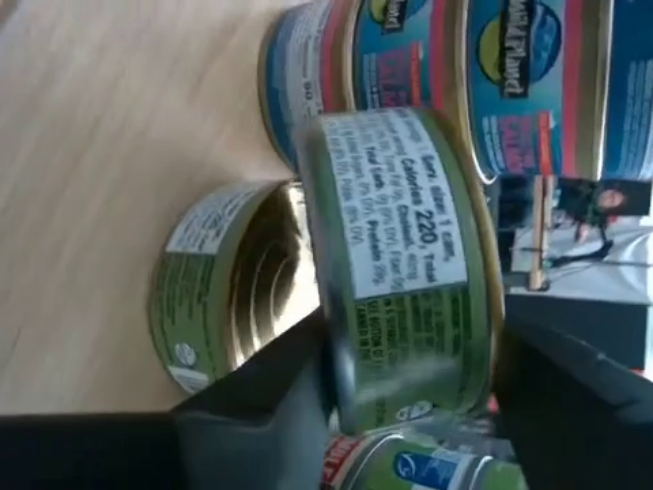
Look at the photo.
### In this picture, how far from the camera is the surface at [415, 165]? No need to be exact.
9 centimeters

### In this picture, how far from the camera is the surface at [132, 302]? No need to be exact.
14 centimeters

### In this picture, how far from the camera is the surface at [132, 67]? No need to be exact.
14 centimeters

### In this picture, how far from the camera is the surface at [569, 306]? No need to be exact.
403 centimeters

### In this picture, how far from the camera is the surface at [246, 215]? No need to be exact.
14 centimeters

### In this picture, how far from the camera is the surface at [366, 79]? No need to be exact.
15 centimeters

